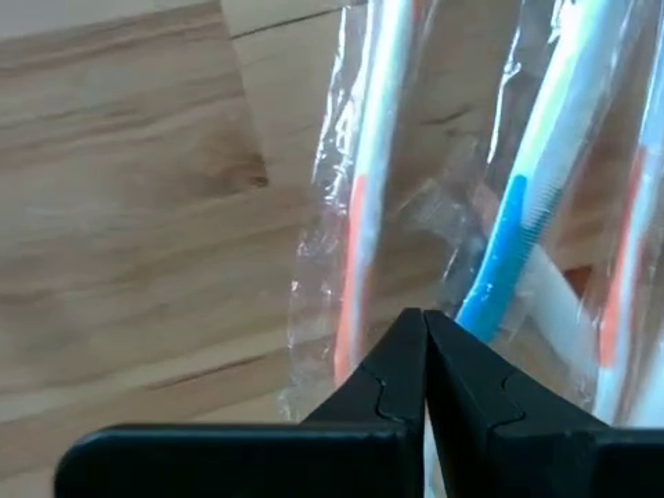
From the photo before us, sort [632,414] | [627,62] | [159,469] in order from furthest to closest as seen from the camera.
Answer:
[632,414] > [627,62] > [159,469]

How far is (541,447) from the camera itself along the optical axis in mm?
41

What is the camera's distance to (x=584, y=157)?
0.112m

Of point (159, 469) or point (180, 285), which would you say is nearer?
point (159, 469)

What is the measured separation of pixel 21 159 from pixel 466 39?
109mm

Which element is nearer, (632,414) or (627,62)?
(627,62)

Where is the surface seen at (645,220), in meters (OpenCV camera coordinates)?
(0.087, -0.008, 0.116)

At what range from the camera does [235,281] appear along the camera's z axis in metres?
0.120

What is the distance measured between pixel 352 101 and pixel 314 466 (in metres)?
0.093

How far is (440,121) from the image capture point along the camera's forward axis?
0.370 feet

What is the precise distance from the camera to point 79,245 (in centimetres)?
11.5

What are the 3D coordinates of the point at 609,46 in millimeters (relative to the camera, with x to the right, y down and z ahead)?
(67, -49, 101)

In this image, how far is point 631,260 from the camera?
0.388ft

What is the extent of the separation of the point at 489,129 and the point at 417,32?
3.0 cm

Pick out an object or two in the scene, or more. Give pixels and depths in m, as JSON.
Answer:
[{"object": "blue-handled toothbrush", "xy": [502, 256], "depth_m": 0.109}]

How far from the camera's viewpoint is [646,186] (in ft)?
0.373

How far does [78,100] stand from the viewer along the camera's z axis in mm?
107

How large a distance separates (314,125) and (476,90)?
4.2 cm
